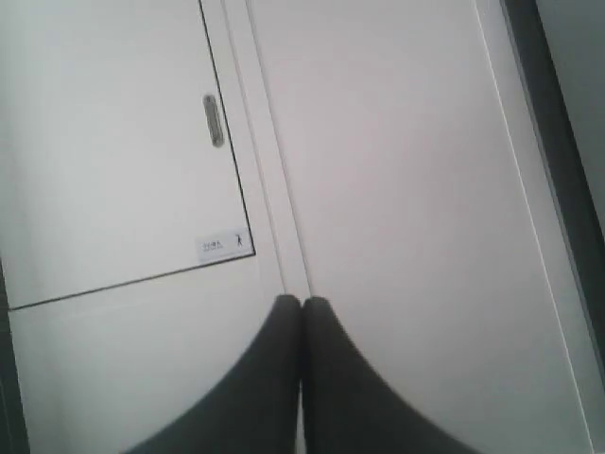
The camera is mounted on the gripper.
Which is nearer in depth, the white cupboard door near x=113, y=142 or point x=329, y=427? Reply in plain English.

When the white cupboard door near x=113, y=142 and point x=329, y=427 are compared by distance to the camera, the closer is point x=329, y=427.

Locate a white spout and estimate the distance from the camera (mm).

There isn't a white spout in this view.

